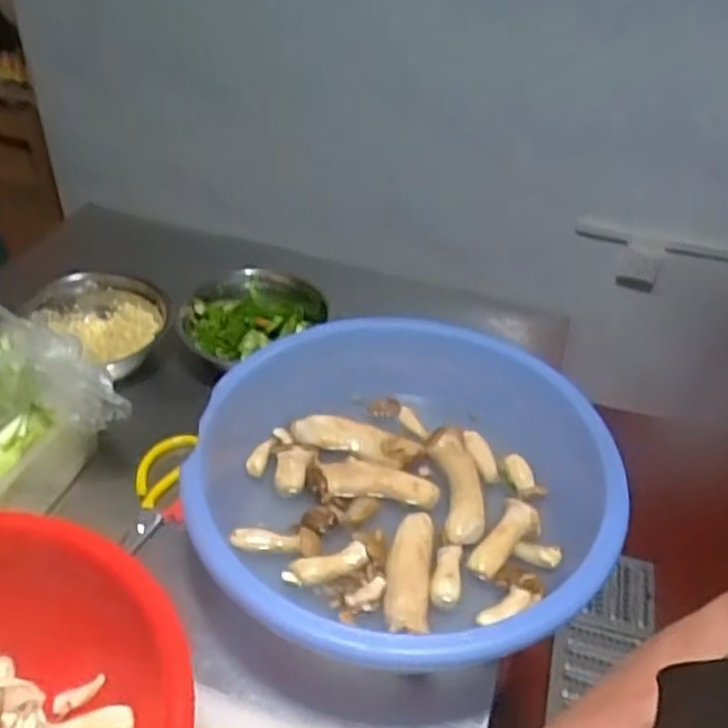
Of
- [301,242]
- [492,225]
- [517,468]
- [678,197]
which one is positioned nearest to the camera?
[517,468]

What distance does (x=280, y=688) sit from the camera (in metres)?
0.634

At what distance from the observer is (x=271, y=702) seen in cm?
61.7

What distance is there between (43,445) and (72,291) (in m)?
0.224

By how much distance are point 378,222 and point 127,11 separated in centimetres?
78.1

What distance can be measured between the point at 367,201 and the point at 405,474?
101.1 centimetres

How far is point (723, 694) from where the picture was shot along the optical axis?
274mm

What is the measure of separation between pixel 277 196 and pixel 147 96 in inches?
16.23

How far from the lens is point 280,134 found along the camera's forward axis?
1336mm

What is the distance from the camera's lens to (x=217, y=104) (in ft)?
4.097

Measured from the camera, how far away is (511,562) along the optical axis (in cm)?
68.6

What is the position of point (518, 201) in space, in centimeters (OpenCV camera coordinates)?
(30.0, -31.5, 146.3)

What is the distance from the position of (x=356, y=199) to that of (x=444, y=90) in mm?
586

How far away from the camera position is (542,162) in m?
1.271

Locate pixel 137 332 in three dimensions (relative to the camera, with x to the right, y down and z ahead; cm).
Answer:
(-25.6, -3.6, 85.4)

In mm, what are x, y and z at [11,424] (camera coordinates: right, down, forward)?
(-305, 52, 653)

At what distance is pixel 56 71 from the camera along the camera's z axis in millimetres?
1340

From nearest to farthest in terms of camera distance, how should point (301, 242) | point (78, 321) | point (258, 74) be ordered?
point (78, 321) → point (258, 74) → point (301, 242)

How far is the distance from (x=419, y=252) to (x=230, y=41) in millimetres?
820

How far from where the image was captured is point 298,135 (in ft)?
4.367

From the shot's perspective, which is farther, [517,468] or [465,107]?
[465,107]

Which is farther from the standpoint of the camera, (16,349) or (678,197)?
(678,197)

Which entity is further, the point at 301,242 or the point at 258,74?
the point at 301,242
